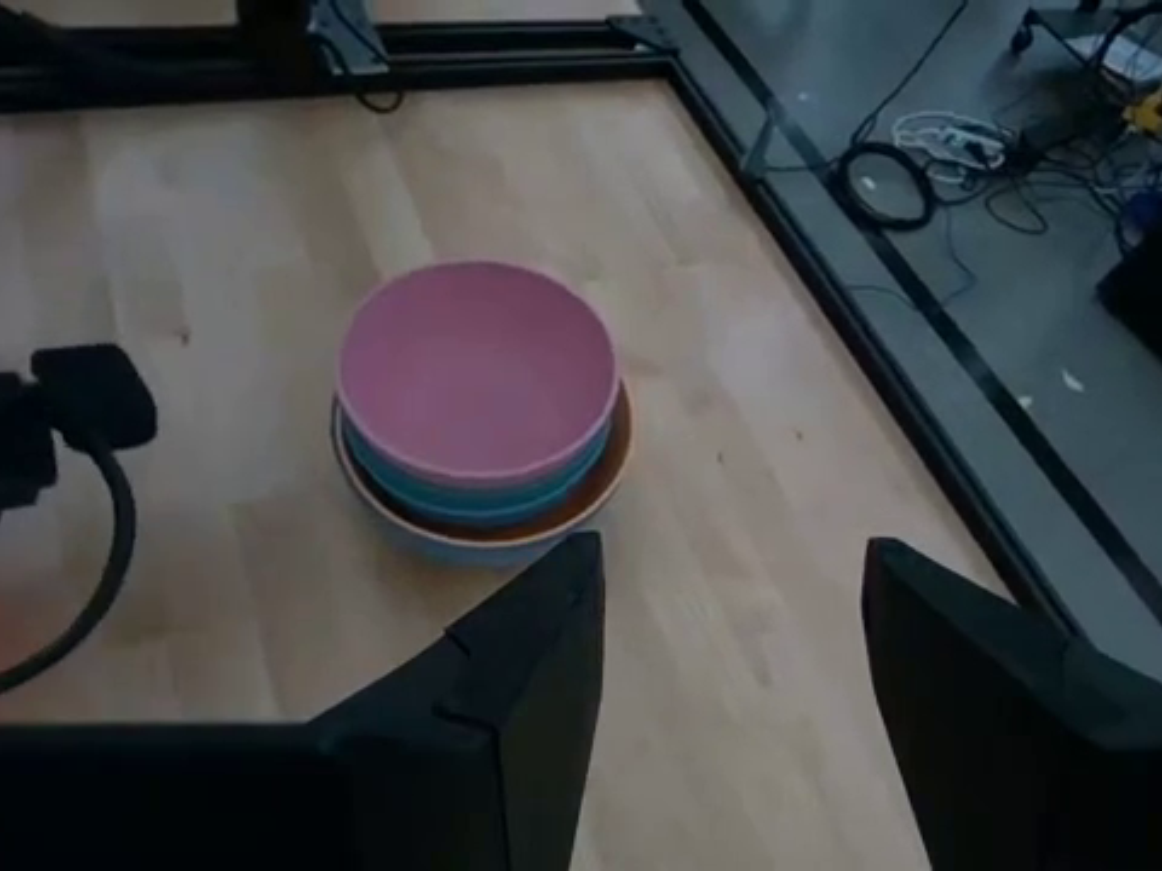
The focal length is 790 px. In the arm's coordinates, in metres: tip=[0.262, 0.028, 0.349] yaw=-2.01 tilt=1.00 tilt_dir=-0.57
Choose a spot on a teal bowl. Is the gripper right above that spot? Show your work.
Teal bowl: pixel (463, 545)
Spot straight below the gripper: below the picture
Gap right in the picture ≈ -0.051 m
Gap up in the picture ≈ 0.151 m
Picture right, in the arm's axes = (cos(yaw), sin(yaw)) = (cos(-2.01), sin(-2.01)) = (-0.425, -0.905)
Picture up, in the arm's axes = (-sin(yaw), cos(yaw)) = (0.905, -0.425)
Move = gap right * picture right + gap up * picture up = -0.051 * (-0.425, -0.905) + 0.151 * (0.905, -0.425) = (0.158, -0.018) m
Goal = tip + move = (0.262, 0.028) + (0.158, -0.018) = (0.420, 0.010) m
Length of the move = sqrt(0.158^2 + (-0.018)^2) = 0.159 m
Lined up (within 0.02 m)? 0.159 >= 0.02, so no
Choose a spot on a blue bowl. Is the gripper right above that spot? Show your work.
Blue bowl: pixel (502, 506)
Spot straight below the gripper: below the picture
Gap right in the picture ≈ -0.033 m
Gap up in the picture ≈ 0.162 m
Picture right, in the arm's axes = (cos(yaw), sin(yaw)) = (cos(-2.01), sin(-2.01)) = (-0.425, -0.905)
Picture up, in the arm's axes = (-sin(yaw), cos(yaw)) = (0.905, -0.425)
Move = gap right * picture right + gap up * picture up = -0.033 * (-0.425, -0.905) + 0.162 * (0.905, -0.425) = (0.161, -0.039) m
Goal = tip + move = (0.262, 0.028) + (0.161, -0.039) = (0.423, -0.011) m
Length of the move = sqrt(0.161^2 + (-0.039)^2) = 0.166 m
Lined up (within 0.02 m)? 0.166 >= 0.02, so no
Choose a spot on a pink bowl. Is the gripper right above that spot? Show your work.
Pink bowl: pixel (480, 359)
Spot straight below the gripper: below the picture
Gap right in the picture ≈ -0.057 m
Gap up in the picture ≈ 0.264 m
Picture right, in the arm's axes = (cos(yaw), sin(yaw)) = (cos(-2.01), sin(-2.01)) = (-0.425, -0.905)
Picture up, in the arm's axes = (-sin(yaw), cos(yaw)) = (0.905, -0.425)
Move = gap right * picture right + gap up * picture up = -0.057 * (-0.425, -0.905) + 0.264 * (0.905, -0.425) = (0.263, -0.061) m
Goal = tip + move = (0.262, 0.028) + (0.263, -0.061) = (0.525, -0.033) m
Length of the move = sqrt(0.263^2 + (-0.061)^2) = 0.270 m
Lined up (within 0.02 m)? 0.270 >= 0.02, so no
